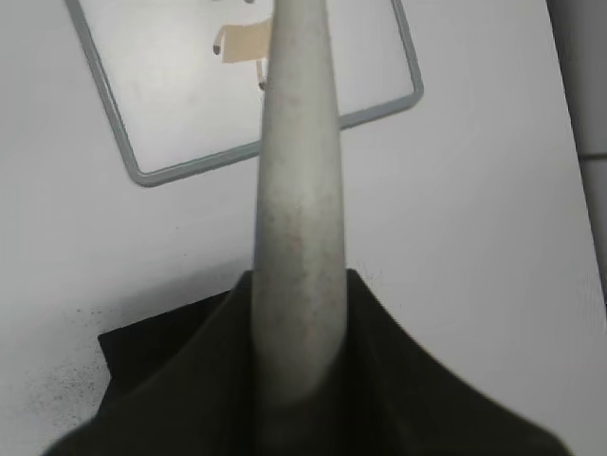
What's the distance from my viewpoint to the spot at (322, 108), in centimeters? Around 9.2 cm
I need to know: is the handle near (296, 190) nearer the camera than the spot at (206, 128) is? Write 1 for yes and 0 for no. 1
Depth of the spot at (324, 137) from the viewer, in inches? Around 3.6 in
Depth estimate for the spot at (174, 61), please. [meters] Around 0.312 m
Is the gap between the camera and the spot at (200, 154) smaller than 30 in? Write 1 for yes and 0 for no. 1
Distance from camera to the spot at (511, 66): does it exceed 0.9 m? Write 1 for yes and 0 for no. 0
